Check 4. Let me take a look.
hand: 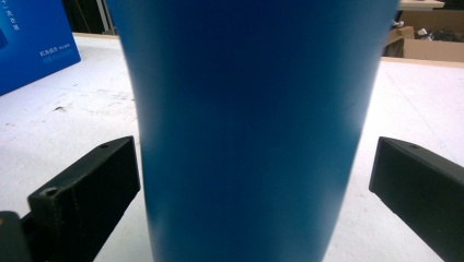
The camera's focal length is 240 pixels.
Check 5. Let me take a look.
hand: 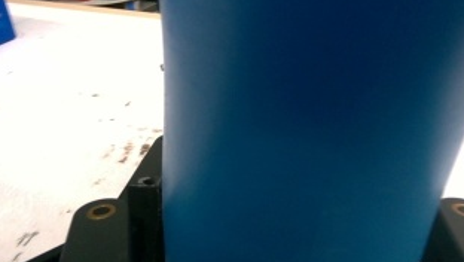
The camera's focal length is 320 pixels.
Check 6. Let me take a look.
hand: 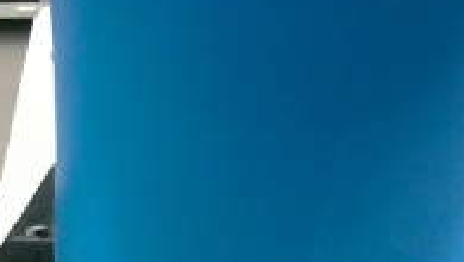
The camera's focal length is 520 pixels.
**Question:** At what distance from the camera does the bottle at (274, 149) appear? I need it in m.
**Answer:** about 0.048 m

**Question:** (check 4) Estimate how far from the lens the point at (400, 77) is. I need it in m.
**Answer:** about 0.321 m

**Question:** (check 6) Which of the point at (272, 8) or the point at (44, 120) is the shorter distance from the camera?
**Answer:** the point at (272, 8)

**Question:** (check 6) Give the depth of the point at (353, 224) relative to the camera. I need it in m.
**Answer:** about 0.052 m

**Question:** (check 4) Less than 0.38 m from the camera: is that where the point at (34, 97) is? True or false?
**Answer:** true

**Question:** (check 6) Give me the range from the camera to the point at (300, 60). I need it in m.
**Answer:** about 0.045 m

